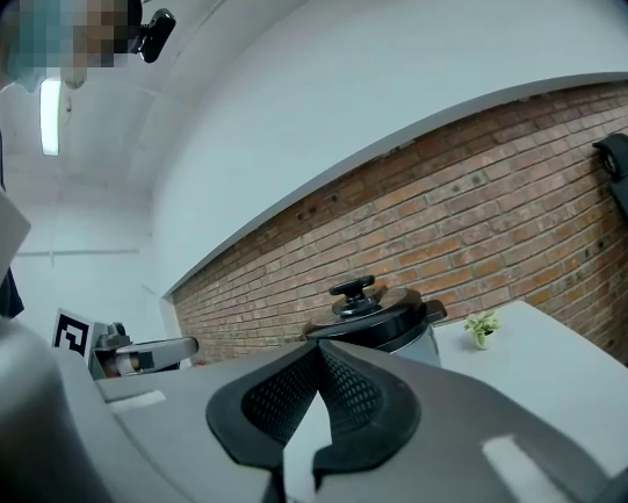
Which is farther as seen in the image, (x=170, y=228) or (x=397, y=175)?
(x=170, y=228)

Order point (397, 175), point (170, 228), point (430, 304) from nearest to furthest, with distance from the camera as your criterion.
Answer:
1. point (430, 304)
2. point (397, 175)
3. point (170, 228)

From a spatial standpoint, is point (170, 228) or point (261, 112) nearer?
point (261, 112)

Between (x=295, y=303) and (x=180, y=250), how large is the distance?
1198 millimetres

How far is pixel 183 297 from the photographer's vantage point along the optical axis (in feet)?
5.638

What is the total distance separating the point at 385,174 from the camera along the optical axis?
0.633 m

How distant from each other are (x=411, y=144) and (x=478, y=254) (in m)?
0.481

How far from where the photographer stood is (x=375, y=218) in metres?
0.659

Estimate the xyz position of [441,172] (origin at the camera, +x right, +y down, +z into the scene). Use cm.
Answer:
(46.3, -29.2, 52.5)

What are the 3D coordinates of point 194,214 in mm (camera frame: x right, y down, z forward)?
(-891, -281, 1157)

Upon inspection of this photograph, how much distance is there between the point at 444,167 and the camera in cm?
51.9

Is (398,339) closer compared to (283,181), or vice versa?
(398,339)

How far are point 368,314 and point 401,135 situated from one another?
0.597 m

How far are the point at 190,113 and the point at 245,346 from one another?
7.663 feet

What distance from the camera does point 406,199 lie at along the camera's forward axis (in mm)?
596

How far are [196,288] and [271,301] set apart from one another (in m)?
1.049

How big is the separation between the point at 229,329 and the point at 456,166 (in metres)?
1.643

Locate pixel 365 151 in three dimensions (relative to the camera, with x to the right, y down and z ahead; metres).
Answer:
(0.179, -0.356, 0.564)

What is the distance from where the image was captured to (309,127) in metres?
0.646

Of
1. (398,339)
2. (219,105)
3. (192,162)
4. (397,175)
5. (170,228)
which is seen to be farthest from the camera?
(170,228)

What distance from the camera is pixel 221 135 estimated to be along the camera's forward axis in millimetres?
995

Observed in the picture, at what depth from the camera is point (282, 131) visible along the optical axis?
71.7 cm

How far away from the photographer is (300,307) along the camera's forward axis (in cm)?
84.8
